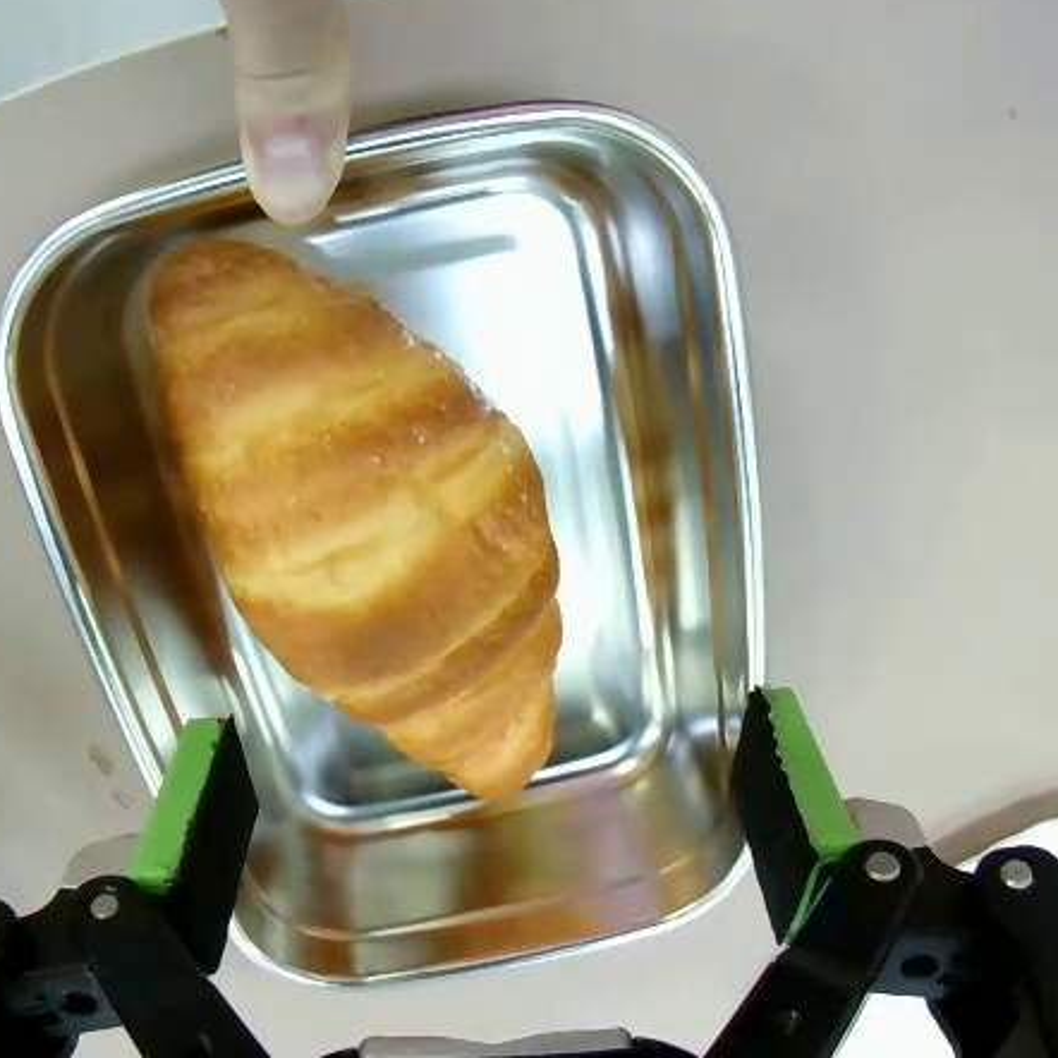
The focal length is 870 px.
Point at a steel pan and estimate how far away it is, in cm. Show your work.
Pixel: (676, 341)
Opposite edges: (72, 617), (756, 487)
Span in pixels = √((756 − 72)² + (617 − 487)²) = 696 px
Physical span ≈ 12.7 cm
Distance from the camera = focal length × physical span ÷ span in pixels = 870 × 12.7 ÷ 696 = 15.9 cm
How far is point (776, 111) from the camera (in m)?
0.176
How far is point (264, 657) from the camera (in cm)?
21.2
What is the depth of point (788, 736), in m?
0.118
